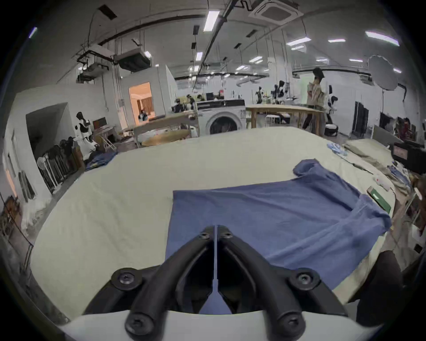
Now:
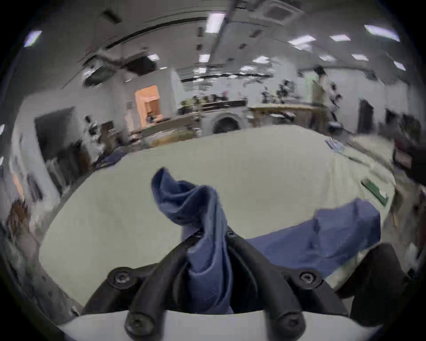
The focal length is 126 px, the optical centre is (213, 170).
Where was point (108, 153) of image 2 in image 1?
[100, 151]
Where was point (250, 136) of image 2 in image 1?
[250, 137]
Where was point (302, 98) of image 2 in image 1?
[297, 99]
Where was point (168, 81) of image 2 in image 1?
[162, 79]
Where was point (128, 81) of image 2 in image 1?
[121, 78]
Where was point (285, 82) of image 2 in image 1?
[281, 82]
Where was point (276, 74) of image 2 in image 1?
[271, 74]
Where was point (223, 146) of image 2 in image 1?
[225, 148]
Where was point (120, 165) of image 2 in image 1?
[112, 164]
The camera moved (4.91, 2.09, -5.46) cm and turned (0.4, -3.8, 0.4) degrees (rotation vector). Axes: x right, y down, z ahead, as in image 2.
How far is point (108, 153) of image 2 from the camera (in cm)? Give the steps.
Same point in image 1: (100, 151)
Lens distortion: too large to triangulate
Depth ≈ 270.0 cm
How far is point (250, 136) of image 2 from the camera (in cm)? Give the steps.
Same point in image 1: (250, 137)
Lens distortion: small
Without the rotation = (250, 137) rotated by (-0.4, 3.8, -0.4) degrees = (259, 137)
Disparity in x = 259 - 250 = 9 px, too small to triangulate
Depth ≈ 87.8 cm
